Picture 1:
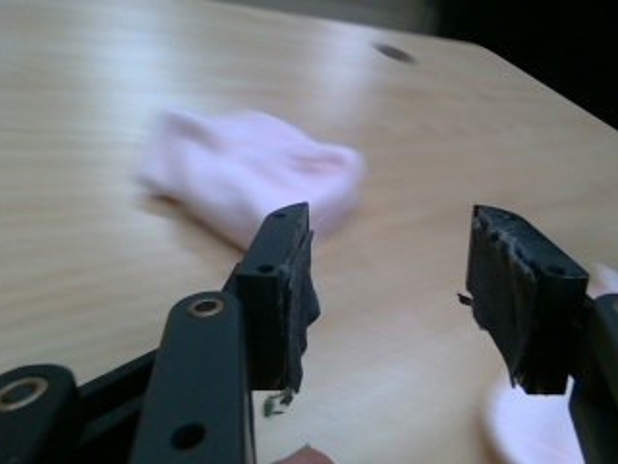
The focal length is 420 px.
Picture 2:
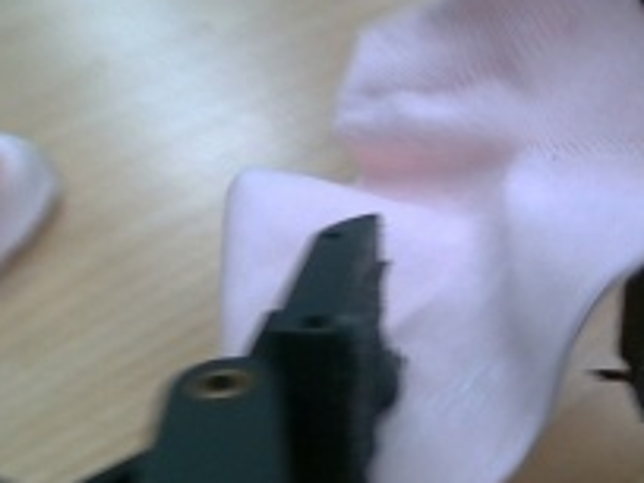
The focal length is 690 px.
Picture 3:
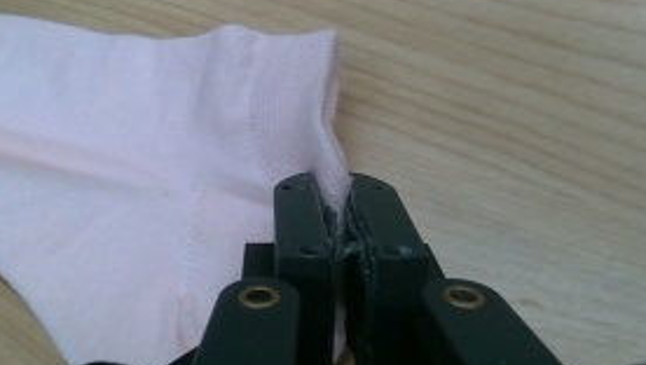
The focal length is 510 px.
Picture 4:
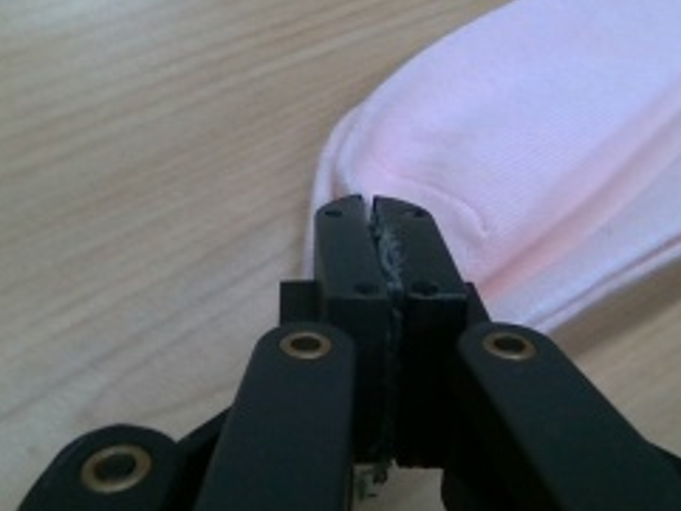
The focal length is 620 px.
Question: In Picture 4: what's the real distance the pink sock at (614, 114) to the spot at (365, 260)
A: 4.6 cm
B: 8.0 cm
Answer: B

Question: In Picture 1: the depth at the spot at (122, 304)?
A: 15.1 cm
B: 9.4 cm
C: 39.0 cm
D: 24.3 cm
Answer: A

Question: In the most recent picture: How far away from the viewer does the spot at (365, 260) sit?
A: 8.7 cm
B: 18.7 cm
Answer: A

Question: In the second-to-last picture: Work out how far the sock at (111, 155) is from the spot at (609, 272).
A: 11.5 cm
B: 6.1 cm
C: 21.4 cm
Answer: A

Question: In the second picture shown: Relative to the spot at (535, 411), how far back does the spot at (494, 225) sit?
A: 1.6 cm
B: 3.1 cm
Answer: B

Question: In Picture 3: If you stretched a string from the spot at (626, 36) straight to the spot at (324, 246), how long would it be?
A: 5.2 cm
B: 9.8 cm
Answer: B

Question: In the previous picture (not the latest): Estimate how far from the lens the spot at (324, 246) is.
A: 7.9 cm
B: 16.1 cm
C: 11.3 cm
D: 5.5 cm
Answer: A

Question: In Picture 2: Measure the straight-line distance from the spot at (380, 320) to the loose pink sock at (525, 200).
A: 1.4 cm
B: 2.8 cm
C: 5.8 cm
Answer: B

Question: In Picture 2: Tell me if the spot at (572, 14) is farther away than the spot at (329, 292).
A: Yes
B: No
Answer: A

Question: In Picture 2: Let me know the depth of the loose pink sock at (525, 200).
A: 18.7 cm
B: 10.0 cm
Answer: B

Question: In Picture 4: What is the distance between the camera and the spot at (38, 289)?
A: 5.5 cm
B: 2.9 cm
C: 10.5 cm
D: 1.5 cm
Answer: C

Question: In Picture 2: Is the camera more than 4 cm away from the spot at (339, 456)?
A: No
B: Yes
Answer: B

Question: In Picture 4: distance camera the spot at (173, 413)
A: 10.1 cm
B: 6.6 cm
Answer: A

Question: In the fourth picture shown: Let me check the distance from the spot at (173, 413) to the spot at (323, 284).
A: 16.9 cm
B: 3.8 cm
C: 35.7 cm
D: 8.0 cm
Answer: B

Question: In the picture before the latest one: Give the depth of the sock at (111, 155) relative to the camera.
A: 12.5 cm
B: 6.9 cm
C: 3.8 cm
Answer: A

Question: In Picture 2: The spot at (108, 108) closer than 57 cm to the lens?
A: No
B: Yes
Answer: B

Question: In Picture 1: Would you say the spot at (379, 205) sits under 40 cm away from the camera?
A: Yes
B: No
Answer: A

